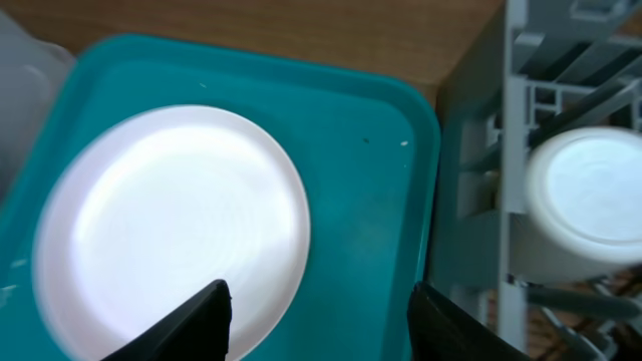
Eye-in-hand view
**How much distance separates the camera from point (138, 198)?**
about 0.256 m

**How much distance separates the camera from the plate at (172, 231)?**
about 0.249 m

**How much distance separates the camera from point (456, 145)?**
about 0.210 m

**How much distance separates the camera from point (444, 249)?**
about 0.200 m

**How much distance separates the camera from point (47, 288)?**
about 0.227 m

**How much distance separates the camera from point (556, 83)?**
about 0.233 m

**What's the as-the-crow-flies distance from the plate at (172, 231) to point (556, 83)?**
about 0.305 m

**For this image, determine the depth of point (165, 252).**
about 0.244 m

